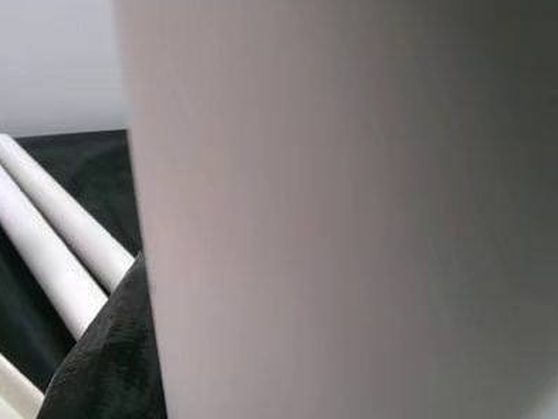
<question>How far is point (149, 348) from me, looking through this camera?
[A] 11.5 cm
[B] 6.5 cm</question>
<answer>[B] 6.5 cm</answer>
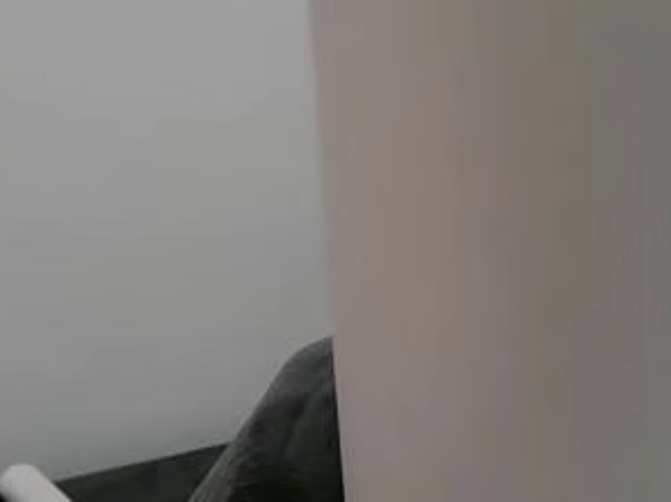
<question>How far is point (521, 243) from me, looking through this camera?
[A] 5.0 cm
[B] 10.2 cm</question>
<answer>[A] 5.0 cm</answer>
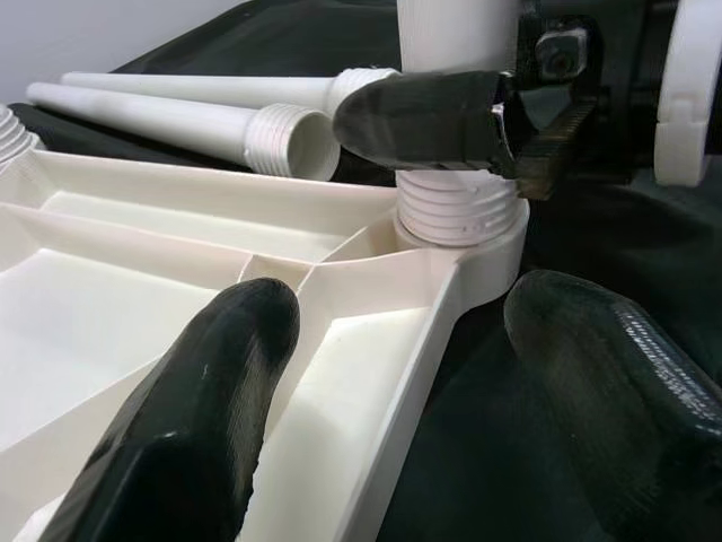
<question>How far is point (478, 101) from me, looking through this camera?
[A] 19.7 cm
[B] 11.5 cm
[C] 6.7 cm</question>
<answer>[B] 11.5 cm</answer>
